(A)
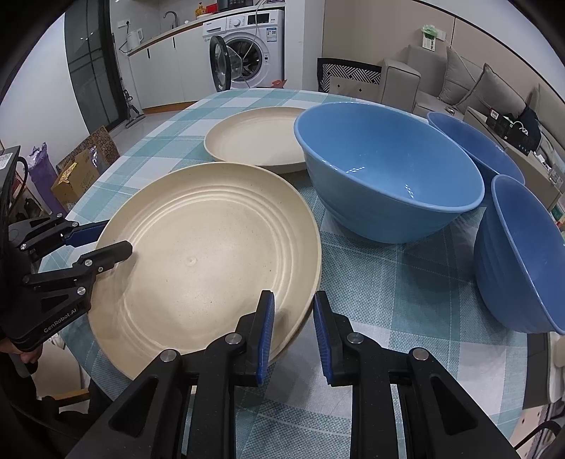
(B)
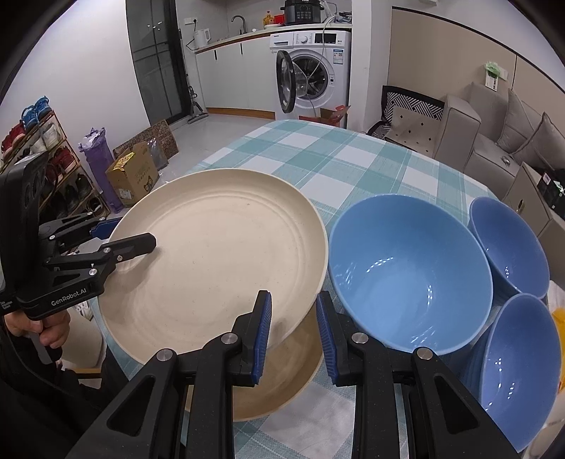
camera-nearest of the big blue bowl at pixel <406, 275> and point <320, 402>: point <320, 402>
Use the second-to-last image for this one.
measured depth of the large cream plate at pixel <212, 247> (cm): 17.4
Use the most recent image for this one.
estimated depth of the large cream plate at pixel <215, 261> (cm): 17.7
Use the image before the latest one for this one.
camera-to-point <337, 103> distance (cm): 18.5
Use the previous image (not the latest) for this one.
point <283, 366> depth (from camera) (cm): 13.1
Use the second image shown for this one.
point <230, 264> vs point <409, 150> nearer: point <230, 264>
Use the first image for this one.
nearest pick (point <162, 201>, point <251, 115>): point <162, 201>
